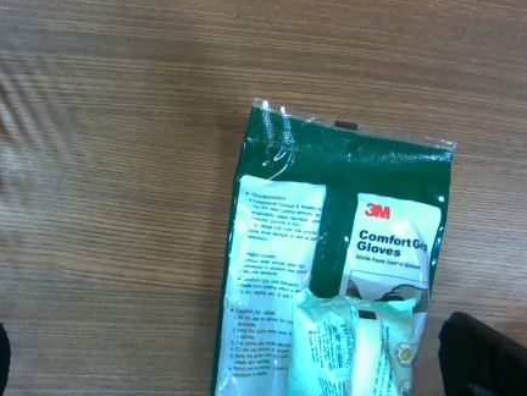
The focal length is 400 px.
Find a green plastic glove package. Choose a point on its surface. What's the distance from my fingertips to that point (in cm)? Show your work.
Where the fingertips would meet: pixel (231, 337), depth ~ 9.5 cm
Green plastic glove package: pixel (343, 186), depth ~ 23.5 cm
Forward = object depth - fingertip depth = 23.5 - 9.5 = 14.0 cm
Right of the fingertips ~ 6.5 cm
Down from the fingertips ~ -4.0 cm
Total distance = sqrt(forward**2 + right**2 + down**2) = sqrt(14.0**2 + 6.5**2 + (-4.0)**2) = 15.9 cm
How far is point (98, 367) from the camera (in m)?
0.232
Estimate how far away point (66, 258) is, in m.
0.233
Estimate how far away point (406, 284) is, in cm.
23.9
